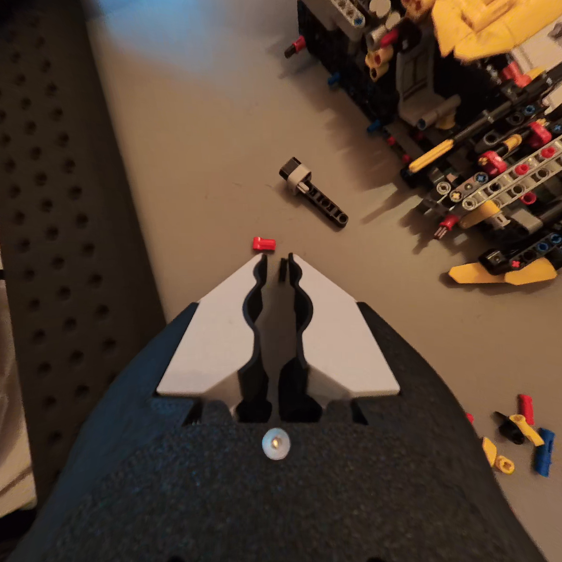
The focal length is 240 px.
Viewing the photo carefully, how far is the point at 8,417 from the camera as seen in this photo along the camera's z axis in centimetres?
18.5

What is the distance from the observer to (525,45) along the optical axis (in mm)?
160

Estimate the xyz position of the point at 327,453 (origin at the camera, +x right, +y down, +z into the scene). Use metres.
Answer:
(0.009, 0.035, 0.048)

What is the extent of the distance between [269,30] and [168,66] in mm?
87

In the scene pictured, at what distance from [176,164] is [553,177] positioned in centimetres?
24.8

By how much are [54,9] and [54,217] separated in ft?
0.571

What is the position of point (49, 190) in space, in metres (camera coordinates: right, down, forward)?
(-0.162, -0.063, 0.165)

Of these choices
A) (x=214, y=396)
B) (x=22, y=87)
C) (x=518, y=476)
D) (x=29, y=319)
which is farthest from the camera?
(x=22, y=87)

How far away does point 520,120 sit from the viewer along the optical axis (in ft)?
0.410

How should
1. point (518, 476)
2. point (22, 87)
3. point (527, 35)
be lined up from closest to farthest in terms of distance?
point (527, 35)
point (518, 476)
point (22, 87)

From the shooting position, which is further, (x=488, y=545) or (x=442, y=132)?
(x=442, y=132)

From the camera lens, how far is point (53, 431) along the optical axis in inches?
5.65

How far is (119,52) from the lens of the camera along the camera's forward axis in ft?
0.659

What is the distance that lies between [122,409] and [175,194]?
0.160m

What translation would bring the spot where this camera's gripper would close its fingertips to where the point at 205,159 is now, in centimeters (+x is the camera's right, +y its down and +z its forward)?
(-5.7, -7.7, 2.8)

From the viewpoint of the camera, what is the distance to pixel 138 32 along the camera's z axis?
7.93 inches

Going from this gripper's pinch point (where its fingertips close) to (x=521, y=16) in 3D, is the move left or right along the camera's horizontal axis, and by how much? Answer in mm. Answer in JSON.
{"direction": "right", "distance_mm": 103}

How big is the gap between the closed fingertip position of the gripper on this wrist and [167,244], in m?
0.087

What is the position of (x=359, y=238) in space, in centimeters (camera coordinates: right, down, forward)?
(5.4, -2.9, 16.1)

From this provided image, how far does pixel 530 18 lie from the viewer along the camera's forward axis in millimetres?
100

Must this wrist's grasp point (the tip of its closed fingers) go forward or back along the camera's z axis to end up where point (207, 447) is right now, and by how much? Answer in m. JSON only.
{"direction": "back", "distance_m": 0.103}

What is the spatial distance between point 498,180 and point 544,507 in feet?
0.602

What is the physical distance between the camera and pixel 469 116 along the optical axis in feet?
0.467

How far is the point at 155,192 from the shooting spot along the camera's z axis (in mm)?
181

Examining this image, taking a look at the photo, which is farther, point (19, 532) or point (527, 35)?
point (19, 532)

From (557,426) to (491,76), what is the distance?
19.7 centimetres

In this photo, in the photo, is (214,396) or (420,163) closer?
(214,396)
